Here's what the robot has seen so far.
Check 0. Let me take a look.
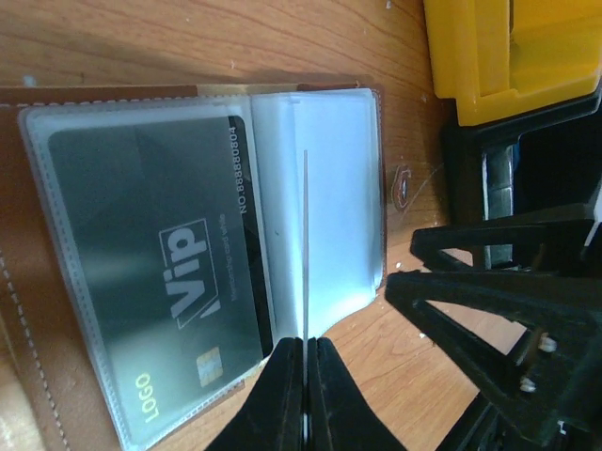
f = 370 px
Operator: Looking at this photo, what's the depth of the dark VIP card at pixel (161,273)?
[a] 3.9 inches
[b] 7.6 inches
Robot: [a]
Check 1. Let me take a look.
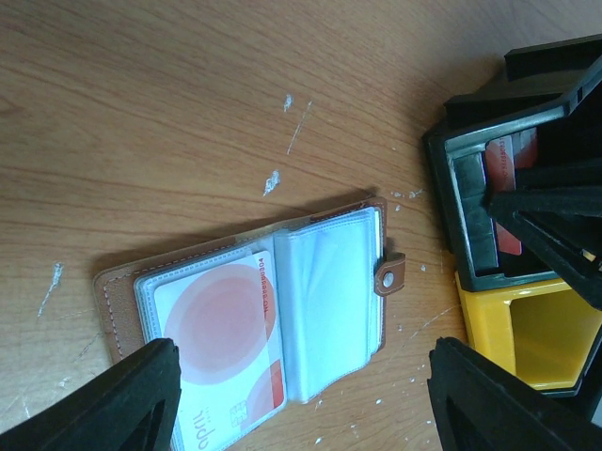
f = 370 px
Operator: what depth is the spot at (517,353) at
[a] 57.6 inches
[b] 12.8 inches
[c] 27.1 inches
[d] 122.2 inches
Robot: [b]
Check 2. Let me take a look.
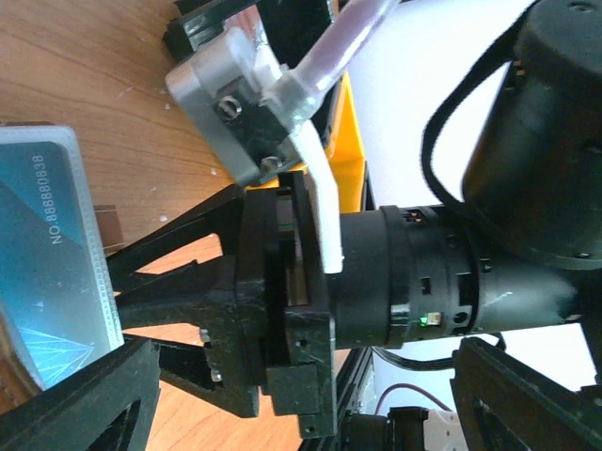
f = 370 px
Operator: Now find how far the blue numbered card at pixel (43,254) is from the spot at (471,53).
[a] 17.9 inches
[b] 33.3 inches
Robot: [b]
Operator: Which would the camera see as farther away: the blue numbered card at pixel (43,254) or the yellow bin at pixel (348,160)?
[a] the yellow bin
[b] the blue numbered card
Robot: [a]
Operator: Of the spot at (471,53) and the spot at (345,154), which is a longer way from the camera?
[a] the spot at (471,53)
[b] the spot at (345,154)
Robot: [a]
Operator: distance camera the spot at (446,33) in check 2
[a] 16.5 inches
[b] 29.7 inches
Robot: [b]
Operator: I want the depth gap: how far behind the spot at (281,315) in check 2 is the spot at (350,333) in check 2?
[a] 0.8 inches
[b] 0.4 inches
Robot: [a]
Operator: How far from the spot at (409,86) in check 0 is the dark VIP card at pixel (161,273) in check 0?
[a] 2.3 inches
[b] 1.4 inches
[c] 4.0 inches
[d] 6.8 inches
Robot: [d]
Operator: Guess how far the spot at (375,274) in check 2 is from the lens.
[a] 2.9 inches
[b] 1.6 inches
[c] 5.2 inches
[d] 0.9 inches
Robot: [c]
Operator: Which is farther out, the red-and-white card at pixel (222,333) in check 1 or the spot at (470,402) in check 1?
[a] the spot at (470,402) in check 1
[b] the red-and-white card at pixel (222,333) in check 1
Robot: [b]
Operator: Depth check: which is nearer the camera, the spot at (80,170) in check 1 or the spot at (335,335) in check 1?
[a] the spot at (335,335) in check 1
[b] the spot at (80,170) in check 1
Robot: [b]
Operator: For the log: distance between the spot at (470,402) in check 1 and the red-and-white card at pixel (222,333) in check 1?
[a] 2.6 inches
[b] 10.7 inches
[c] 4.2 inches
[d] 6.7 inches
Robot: [c]
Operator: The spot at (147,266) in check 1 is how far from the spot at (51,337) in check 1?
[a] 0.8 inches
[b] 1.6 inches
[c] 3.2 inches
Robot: [b]
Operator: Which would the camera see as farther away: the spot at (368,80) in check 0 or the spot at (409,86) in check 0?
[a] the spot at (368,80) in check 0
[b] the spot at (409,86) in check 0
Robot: [b]
